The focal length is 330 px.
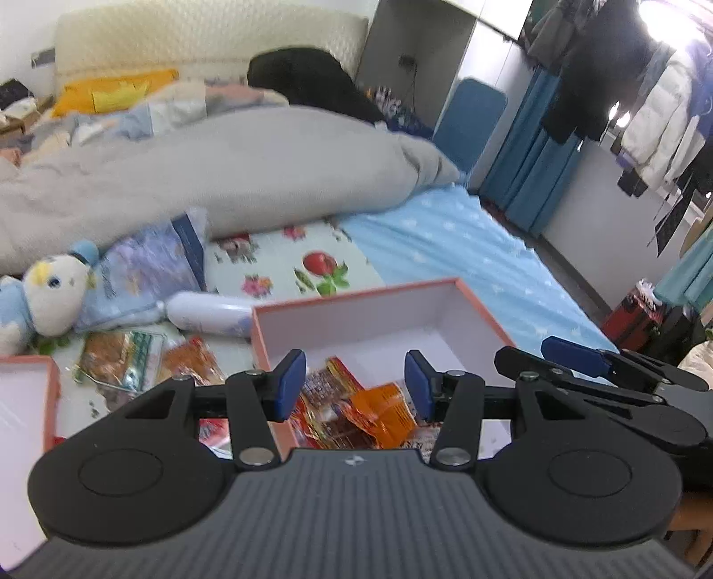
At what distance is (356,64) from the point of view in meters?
1.773

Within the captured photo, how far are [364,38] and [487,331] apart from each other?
195.8cm

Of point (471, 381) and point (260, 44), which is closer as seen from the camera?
point (471, 381)

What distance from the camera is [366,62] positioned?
1.786 metres

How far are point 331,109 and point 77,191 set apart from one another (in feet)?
2.803

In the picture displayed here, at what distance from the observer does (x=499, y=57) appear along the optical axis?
1626 mm

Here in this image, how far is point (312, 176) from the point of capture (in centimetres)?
72.5

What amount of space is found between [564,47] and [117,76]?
218.9 centimetres

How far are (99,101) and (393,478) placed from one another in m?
1.671

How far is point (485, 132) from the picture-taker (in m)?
1.610

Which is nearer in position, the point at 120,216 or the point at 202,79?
the point at 120,216

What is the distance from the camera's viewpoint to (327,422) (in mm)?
393

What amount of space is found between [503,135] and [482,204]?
0.580 m

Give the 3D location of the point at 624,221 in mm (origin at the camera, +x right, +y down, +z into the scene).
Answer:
(1790, -391, 1667)

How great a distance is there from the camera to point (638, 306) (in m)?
1.234

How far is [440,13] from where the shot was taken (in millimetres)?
1524

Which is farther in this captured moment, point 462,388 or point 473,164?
point 473,164

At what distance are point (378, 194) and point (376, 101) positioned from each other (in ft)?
4.856

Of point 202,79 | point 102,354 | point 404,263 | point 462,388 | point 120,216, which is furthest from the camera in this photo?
point 202,79

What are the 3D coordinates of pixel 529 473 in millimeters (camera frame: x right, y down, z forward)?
(33, 37, 50)

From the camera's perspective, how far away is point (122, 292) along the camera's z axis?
1.396 ft

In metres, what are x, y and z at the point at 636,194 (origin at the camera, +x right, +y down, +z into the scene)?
(1.470, -0.448, 1.246)

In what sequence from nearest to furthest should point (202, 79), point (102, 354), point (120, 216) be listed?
point (102, 354), point (120, 216), point (202, 79)
